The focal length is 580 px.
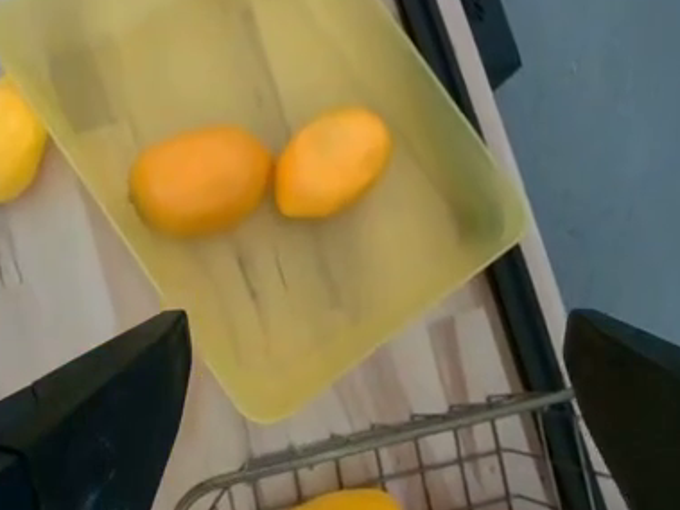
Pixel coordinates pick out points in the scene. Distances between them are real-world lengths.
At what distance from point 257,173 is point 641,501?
0.257 metres

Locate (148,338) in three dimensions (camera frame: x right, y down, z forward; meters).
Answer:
(-0.030, 0.013, 0.090)

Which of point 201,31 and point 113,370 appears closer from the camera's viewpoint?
point 113,370

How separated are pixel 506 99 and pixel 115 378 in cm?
136.9

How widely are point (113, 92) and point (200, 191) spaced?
105 mm

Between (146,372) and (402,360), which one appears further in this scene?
(402,360)

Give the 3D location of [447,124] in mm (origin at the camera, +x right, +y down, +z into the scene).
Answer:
(62, -75, 336)

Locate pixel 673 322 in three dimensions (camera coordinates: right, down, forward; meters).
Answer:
(0.762, 0.153, 1.341)

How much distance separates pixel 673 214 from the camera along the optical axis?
1.376m

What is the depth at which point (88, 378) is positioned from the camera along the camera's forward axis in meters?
0.076

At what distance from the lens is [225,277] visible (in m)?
0.352

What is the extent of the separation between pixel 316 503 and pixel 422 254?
16.1 centimetres

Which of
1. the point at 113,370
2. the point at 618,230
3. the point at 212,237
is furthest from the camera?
the point at 618,230

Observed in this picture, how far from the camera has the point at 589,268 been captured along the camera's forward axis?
131.9cm

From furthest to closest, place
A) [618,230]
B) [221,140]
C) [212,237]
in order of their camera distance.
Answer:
[618,230], [212,237], [221,140]

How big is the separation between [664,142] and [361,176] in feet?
4.392

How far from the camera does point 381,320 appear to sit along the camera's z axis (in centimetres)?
36.0

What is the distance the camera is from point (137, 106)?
35.4 cm

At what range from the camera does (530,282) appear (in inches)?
14.45

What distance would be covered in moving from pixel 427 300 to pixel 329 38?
0.616ft

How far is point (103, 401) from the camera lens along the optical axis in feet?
0.239

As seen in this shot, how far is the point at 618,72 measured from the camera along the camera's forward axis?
4.578ft

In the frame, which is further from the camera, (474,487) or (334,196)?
(474,487)
